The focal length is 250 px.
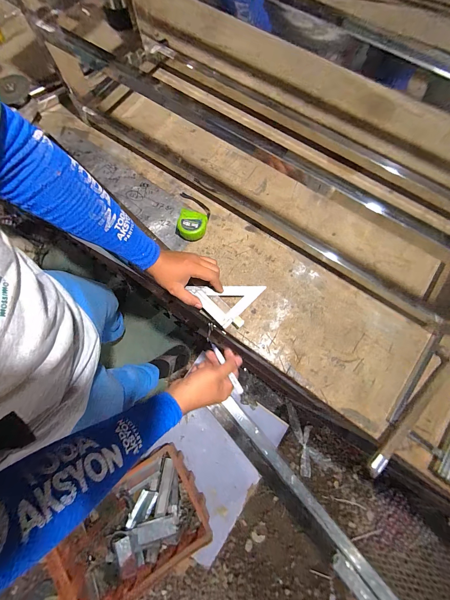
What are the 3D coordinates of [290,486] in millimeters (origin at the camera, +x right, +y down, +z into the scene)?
(281, 797, 1080)

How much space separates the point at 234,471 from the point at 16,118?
1.315m

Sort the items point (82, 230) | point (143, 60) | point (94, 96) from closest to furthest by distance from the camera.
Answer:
point (82, 230)
point (94, 96)
point (143, 60)

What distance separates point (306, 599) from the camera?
0.966 metres

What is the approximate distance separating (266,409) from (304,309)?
33.16 inches

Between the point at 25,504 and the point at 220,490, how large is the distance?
3.476ft

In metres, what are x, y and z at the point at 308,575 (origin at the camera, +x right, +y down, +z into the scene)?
(0.332, 1.090, 0.999)

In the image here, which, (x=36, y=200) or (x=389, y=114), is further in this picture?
(x=389, y=114)

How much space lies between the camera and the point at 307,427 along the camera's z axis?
3.924 feet

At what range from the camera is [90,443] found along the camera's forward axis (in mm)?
311

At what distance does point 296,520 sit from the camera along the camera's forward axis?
41.81 inches

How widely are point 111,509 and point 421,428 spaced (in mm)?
1182

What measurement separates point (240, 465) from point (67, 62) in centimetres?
150.8

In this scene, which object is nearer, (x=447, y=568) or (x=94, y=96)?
(x=94, y=96)

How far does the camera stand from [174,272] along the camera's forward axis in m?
0.485

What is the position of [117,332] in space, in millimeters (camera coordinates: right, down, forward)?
(-467, 141, 1092)

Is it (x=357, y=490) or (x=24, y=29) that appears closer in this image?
(x=24, y=29)

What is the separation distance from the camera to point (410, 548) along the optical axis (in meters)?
1.013

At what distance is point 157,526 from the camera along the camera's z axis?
0.999 meters

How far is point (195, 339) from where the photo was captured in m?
1.247

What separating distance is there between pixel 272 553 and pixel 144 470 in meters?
0.619

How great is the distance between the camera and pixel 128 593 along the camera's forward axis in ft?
3.046

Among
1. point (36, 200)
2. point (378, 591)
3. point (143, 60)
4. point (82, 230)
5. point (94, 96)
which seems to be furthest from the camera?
point (378, 591)
